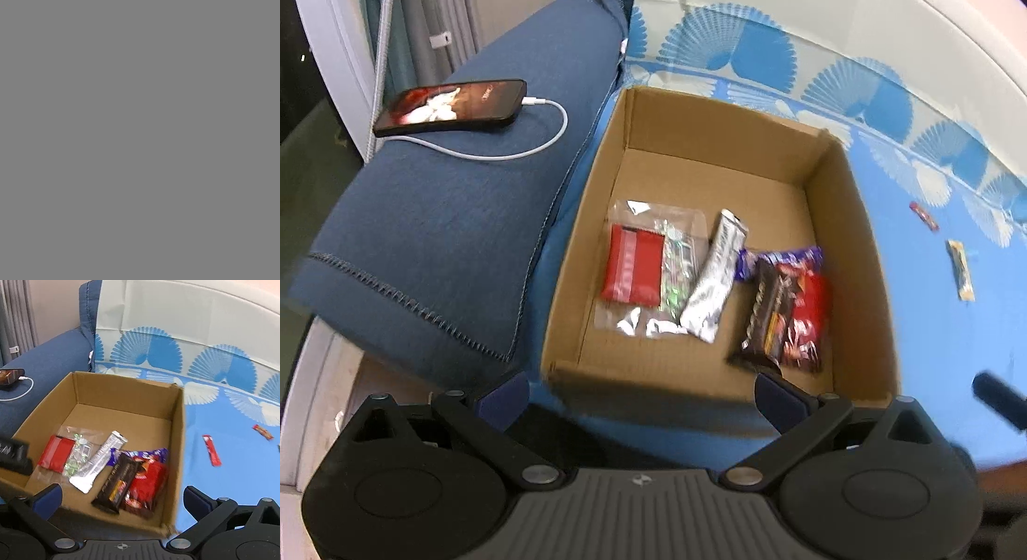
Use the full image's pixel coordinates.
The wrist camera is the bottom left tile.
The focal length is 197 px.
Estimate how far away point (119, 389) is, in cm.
48.3
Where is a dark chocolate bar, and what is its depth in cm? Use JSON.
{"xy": [118, 480], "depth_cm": 34.3}
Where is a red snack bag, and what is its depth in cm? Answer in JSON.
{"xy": [147, 485], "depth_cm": 34.8}
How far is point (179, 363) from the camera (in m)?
0.664
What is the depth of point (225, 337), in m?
0.554
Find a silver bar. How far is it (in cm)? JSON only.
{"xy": [99, 462], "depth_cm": 38.8}
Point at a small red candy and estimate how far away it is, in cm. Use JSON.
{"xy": [262, 432], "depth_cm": 49.8}
